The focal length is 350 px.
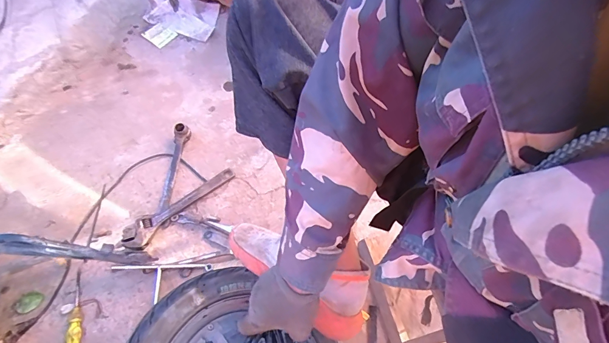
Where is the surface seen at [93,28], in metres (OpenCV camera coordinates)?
(-0.640, -0.434, 1.115)

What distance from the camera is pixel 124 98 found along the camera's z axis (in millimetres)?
1046

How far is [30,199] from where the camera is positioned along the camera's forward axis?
2.797 feet

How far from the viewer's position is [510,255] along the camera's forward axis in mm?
132

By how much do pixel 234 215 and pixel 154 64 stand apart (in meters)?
0.59

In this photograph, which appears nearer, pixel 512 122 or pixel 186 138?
pixel 512 122

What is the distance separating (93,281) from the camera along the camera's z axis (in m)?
0.76

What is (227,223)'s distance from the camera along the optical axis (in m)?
0.83

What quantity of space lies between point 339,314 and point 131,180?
2.051 feet

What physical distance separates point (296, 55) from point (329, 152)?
0.425 feet

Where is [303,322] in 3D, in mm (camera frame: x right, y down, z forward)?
(-1, 194, 444)

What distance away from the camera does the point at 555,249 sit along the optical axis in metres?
0.12

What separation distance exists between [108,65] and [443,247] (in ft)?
3.75

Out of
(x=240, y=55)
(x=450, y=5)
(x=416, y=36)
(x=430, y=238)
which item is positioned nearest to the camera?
(x=450, y=5)

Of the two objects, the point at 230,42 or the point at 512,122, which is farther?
the point at 230,42

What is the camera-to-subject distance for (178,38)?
3.878ft

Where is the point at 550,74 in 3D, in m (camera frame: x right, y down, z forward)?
(0.094, -0.037, 0.133)

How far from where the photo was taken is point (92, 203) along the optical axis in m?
0.86

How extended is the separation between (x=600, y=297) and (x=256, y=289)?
41.7 cm

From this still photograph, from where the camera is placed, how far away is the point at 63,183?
87.7cm

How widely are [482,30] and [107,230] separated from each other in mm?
883

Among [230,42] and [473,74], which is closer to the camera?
[473,74]

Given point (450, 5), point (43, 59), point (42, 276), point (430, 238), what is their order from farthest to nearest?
1. point (43, 59)
2. point (42, 276)
3. point (430, 238)
4. point (450, 5)
